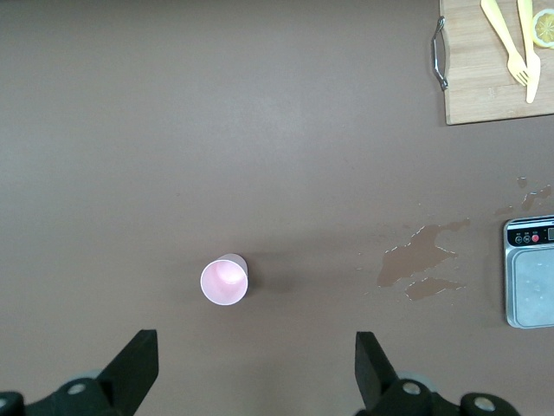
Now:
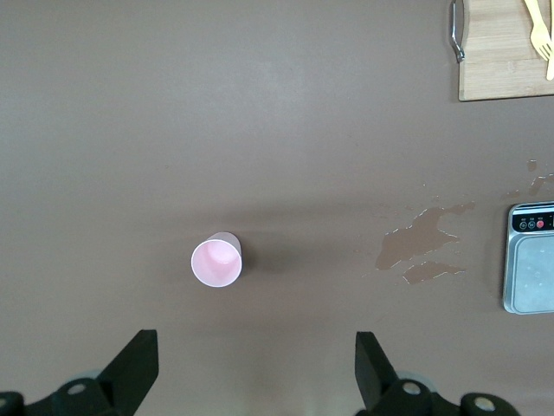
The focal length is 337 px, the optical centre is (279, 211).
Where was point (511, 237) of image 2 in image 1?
[507, 252]
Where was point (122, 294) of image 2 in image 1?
[137, 315]
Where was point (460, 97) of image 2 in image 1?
[447, 121]
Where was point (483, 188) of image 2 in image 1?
[476, 205]
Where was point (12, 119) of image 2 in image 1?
[42, 156]
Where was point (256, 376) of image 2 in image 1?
[265, 396]
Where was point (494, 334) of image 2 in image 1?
[501, 349]
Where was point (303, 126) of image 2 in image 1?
[302, 153]
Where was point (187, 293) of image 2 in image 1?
[197, 313]
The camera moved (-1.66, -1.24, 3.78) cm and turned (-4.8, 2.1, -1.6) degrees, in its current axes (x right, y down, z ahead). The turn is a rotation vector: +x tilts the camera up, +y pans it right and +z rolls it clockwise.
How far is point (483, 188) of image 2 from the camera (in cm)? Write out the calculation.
Match in image 1: (476, 205)
Lens distortion: small
Without the rotation = (476, 205) rotated by (4.8, -2.1, 1.6) degrees = (461, 182)
Parallax in x = 461 − 483 = -22 px
Pixels from centre = 461 − 279 = 182 px
Depth = (focal length × move right − pixels from centre × move ahead) / parallax = (337 × (-1.66) − 182 × 3.78) / (-22) = (-559.42 − 687.96) / (-22) = -1247.38 / (-22) = 56.7 cm
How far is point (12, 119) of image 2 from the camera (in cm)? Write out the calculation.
Match in image 1: (42, 156)
Lens distortion: small
Without the rotation = (42, 156) rotated by (4.8, -2.1, 1.6) degrees = (20, 117)
Parallax in x = 20 − 12 = 8 px, too small to triangulate
Depth by eye ≈ 53.3 cm
